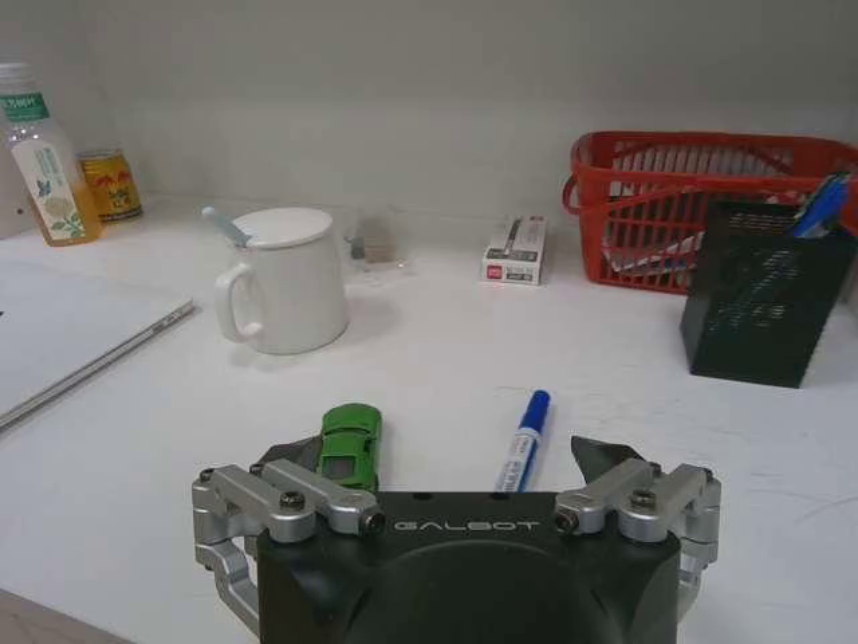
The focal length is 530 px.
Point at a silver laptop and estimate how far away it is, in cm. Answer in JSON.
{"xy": [67, 325], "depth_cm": 45.5}
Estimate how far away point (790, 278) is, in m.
0.328
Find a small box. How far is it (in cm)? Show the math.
Pixel: (514, 255)
Edge pixels: (488, 246), (543, 251)
Apparent size = sqrt((543 - 488)^2 + (251 - 246)^2) = 55 px
Physical size ≈ 5.6 cm
Depth = focal length * physical size / apparent size = 530 * 5.6 / 55 = 54.0 cm
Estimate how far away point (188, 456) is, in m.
0.328
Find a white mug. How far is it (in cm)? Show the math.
Pixel: (287, 267)
Edge pixels: (266, 211), (288, 353)
Apparent size = sqrt((288 - 266)^2 + (353 - 211)^2) = 144 px
Physical size ≈ 11.6 cm
Depth = focal length * physical size / apparent size = 530 * 11.6 / 144 = 42.7 cm
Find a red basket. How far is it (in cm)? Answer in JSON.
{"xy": [648, 187], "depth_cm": 43.7}
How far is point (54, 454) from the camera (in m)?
0.333
